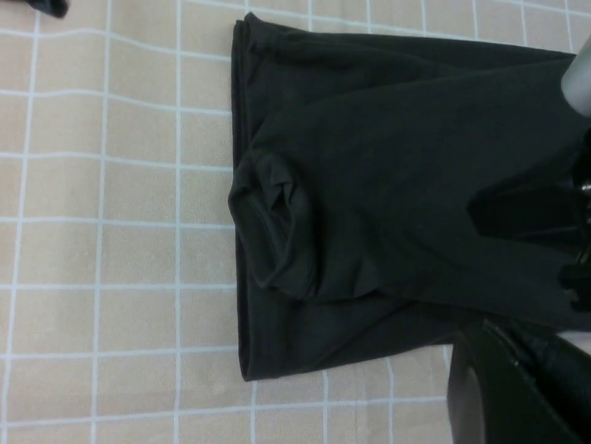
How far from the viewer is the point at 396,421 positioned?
0.38 m

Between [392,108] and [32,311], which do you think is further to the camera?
[392,108]

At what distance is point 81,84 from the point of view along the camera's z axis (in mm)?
358

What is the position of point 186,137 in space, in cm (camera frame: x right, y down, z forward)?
(-7.4, -5.7, 37.5)

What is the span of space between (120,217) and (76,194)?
0.099 feet

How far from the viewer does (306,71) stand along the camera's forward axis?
0.40 meters

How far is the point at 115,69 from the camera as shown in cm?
36.7

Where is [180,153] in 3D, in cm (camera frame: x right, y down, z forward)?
(-7.7, -4.6, 37.2)

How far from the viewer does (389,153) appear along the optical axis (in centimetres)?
39.0

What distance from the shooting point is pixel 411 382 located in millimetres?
391

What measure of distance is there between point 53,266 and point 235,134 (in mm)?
144

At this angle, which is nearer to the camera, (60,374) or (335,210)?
(60,374)

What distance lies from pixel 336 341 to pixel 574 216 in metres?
0.16

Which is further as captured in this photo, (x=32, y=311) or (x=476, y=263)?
(x=476, y=263)

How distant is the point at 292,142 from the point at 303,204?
4.5cm

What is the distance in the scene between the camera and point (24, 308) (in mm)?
325

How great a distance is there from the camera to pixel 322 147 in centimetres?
37.7

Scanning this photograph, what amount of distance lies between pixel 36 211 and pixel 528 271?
1.100 ft

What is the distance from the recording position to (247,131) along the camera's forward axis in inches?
14.90

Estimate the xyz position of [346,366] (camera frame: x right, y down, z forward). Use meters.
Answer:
(0.035, 0.099, 0.379)

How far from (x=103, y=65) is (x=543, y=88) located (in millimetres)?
317
